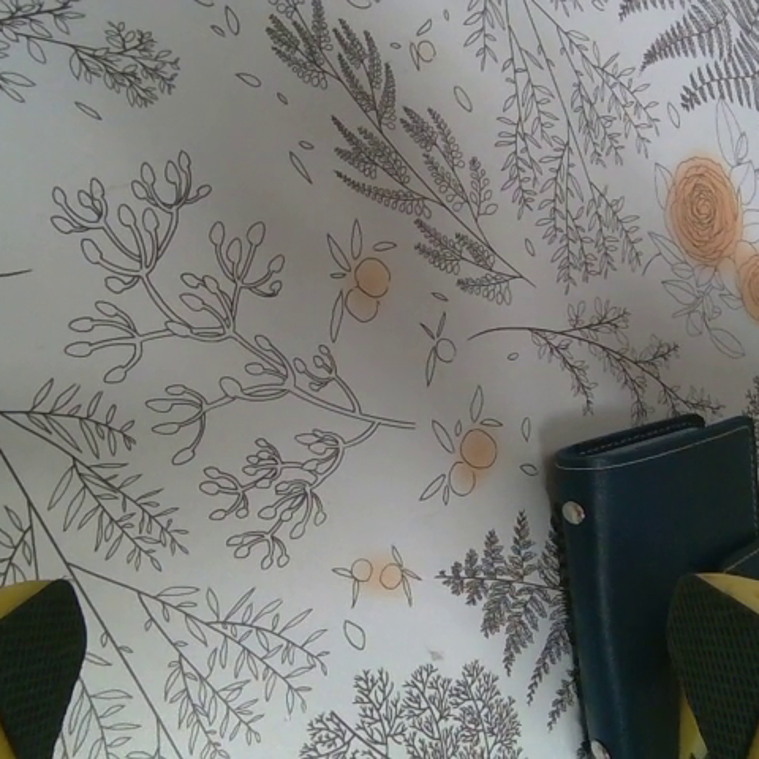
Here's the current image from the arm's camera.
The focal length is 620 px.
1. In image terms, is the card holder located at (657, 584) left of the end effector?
no
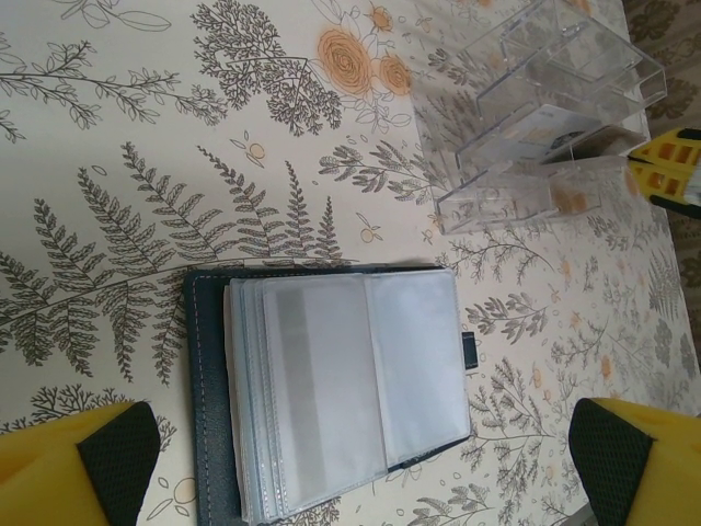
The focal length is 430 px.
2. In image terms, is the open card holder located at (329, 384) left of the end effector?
yes
